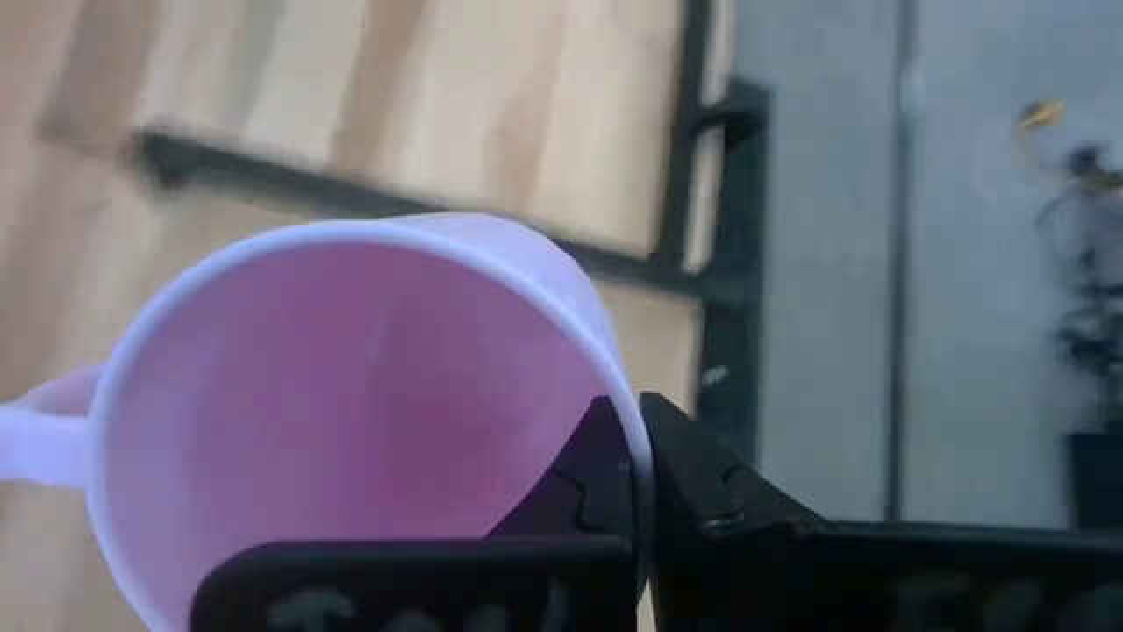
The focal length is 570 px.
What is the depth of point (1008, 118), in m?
2.253
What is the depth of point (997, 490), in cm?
194.2
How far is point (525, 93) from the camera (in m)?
0.395
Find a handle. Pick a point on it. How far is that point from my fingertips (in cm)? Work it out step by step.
Where the fingertips would meet: at (617, 417), depth ≈ 10.9 cm
Handle: at (44, 439), depth ≈ 9.6 cm
Ahead = object depth − fingertip depth = 9.6 − 10.9 = -1.3 cm
Right of the fingertips ≈ -9.9 cm
Down from the fingertips ≈ 0.2 cm
Distance = √(ahead² + right² + down²) = √((-1.3)² + (-9.9)² + 0.2²) = 10.0 cm
